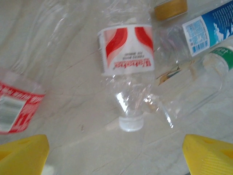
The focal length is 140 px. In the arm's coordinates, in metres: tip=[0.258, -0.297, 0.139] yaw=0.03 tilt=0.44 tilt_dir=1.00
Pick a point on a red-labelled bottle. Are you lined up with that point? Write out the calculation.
Red-labelled bottle: pixel (16, 105)
Where the gripper would land: (93, 104)
Error right in the picture ≈ -0.079 m
Error up in the picture ≈ 0.014 m
Picture right, in the arm's axes = (cos(yaw), sin(yaw)) = (cos(0.03), sin(0.03)) = (1.000, 0.030)
Picture up, in the arm's axes = (-sin(yaw), cos(yaw)) = (-0.030, 1.000)
Move = error right × picture right + error up × picture up = -0.079 × (1.000, 0.030) + 0.014 × (-0.030, 1.000) = (-0.079, 0.012) m
Target = tip + move = (0.258, -0.297) + (-0.079, 0.012) = (0.179, -0.285) m
Distance to move = √((-0.079)² + 0.012²) = 0.080 m
Lined up (within 0.02 m)? 0.080 ≥ 0.02, so no
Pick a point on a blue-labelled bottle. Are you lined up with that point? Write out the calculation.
Blue-labelled bottle: pixel (208, 31)
Where the gripper would land: (93, 104)
Error right in the picture ≈ 0.133 m
Error up in the picture ≈ 0.095 m
Picture right, in the arm's axes = (cos(yaw), sin(yaw)) = (cos(0.03), sin(0.03)) = (1.000, 0.030)
Picture up, in the arm's axes = (-sin(yaw), cos(yaw)) = (-0.030, 1.000)
Move = error right × picture right + error up × picture up = 0.133 × (1.000, 0.030) + 0.095 × (-0.030, 1.000) = (0.130, 0.099) m
Target = tip + move = (0.258, -0.297) + (0.130, 0.099) = (0.388, -0.198) m
Distance to move = √(0.130² + 0.099²) = 0.163 m
Lined up (within 0.02 m)? 0.163 ≥ 0.02, so no
